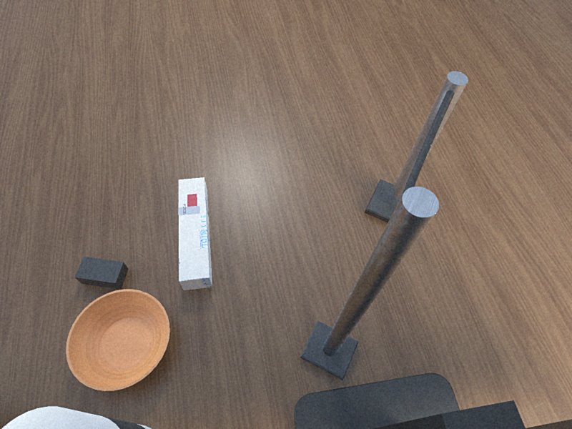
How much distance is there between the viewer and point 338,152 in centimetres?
75.7

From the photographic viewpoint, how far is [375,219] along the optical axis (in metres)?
0.682

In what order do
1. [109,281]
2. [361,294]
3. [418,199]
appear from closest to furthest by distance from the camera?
[418,199]
[361,294]
[109,281]

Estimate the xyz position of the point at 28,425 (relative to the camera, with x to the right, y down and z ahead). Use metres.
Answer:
(-0.181, 0.149, 0.277)

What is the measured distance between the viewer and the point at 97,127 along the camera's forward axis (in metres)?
0.764

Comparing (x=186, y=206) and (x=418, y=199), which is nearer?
(x=418, y=199)

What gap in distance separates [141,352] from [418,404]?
383mm

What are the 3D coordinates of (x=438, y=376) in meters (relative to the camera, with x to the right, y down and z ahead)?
(0.211, 0.224, 0.544)

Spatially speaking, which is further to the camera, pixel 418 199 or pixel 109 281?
pixel 109 281

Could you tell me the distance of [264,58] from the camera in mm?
890

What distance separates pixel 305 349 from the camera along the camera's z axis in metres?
0.550

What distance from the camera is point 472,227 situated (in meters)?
0.683

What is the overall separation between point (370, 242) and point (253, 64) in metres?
0.489

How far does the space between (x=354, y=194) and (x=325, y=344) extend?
11.32 inches

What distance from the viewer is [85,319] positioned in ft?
1.785

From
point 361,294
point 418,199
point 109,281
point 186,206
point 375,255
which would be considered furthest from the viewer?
point 186,206

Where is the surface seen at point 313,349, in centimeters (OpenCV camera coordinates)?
(3.8, 18.8, 55.1)

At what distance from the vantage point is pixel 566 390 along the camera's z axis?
1.807 ft

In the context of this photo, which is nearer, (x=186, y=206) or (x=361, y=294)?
(x=361, y=294)

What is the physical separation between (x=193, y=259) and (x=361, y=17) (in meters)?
0.763

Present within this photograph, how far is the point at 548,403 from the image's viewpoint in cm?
54.1

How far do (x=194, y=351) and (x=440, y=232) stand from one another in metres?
0.442

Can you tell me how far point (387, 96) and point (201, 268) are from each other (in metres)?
0.544
